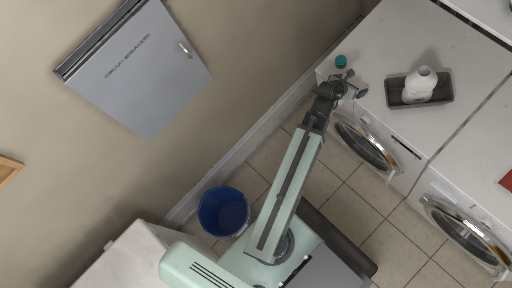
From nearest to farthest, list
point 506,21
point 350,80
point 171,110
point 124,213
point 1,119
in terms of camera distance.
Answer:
point 1,119 → point 506,21 → point 171,110 → point 350,80 → point 124,213

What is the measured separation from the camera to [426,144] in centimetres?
176.1

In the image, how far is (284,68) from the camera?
238.9cm

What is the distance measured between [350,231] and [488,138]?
1034 mm

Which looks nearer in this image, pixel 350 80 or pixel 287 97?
pixel 350 80

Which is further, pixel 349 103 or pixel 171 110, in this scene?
pixel 349 103

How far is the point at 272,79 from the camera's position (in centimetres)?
237.2

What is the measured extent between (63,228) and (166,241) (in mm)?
423

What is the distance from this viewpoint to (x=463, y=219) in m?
1.838

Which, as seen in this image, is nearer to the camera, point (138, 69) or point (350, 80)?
point (138, 69)

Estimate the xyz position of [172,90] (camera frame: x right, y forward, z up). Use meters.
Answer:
(-0.305, 1.657, 0.196)

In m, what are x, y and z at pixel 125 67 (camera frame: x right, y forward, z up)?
(-0.401, 1.392, 0.235)

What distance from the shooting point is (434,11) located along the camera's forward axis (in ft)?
6.280

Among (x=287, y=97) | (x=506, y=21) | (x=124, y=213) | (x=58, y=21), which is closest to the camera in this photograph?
(x=58, y=21)

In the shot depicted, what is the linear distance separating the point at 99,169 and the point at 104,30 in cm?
66.7

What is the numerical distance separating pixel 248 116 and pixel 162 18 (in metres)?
1.146

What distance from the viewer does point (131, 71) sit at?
1425 mm

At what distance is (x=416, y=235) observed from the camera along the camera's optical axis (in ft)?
8.103

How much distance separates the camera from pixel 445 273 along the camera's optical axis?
2387mm

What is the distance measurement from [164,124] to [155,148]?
0.791 feet

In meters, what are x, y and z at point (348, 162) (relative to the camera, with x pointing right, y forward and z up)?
(0.543, 2.661, -0.109)

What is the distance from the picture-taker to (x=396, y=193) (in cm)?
255.5

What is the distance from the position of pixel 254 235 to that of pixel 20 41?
87.1cm
